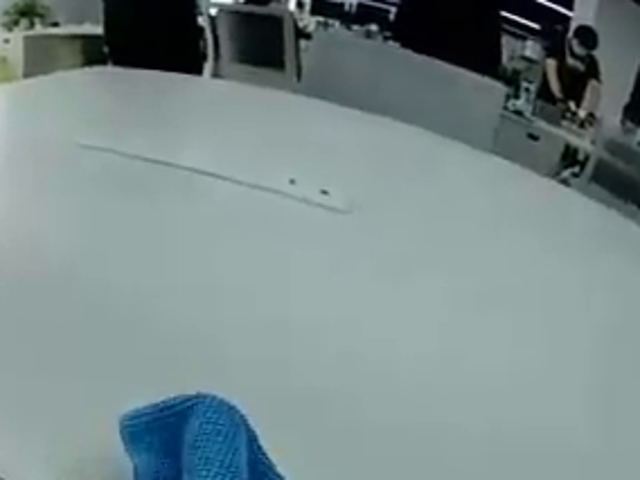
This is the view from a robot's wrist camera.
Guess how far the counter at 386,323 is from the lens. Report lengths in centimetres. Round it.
Roughly 29 cm.
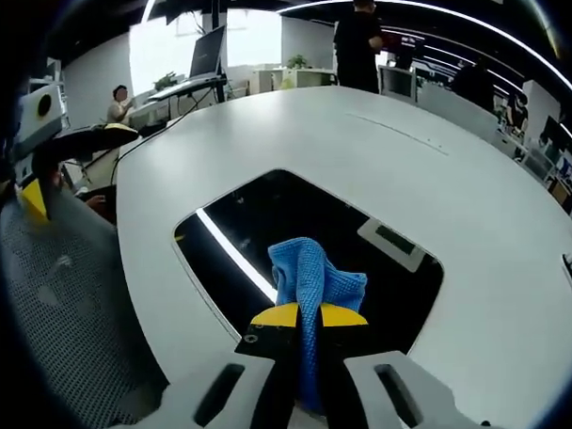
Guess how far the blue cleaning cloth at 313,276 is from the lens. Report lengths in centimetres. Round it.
Roughly 11 cm.
